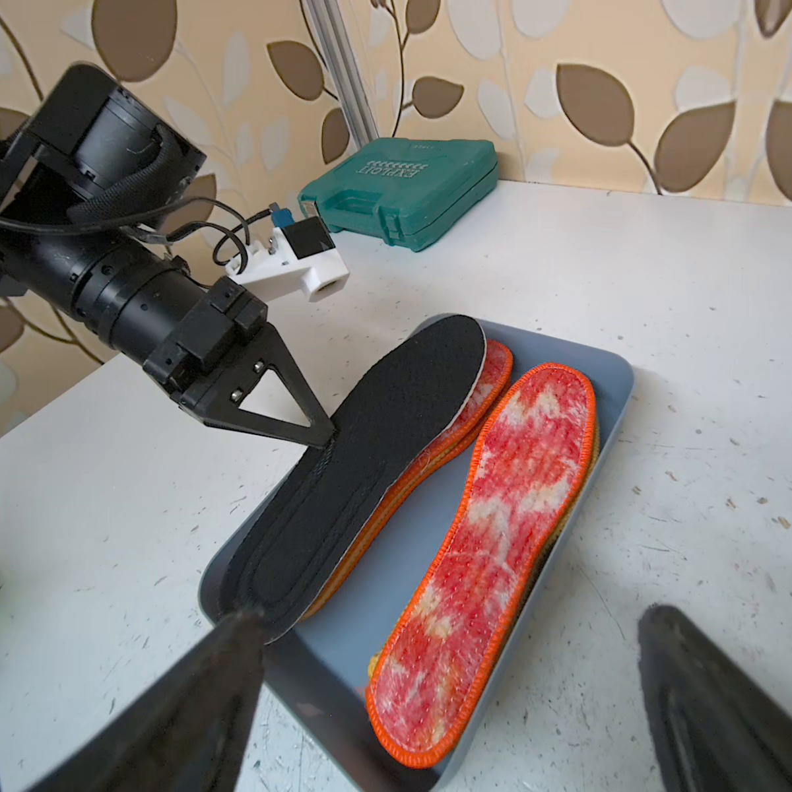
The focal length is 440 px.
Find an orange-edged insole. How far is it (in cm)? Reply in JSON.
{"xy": [535, 447], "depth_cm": 29.1}
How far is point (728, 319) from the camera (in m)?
0.363
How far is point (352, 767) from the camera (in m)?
0.202
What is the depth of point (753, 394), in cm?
31.2
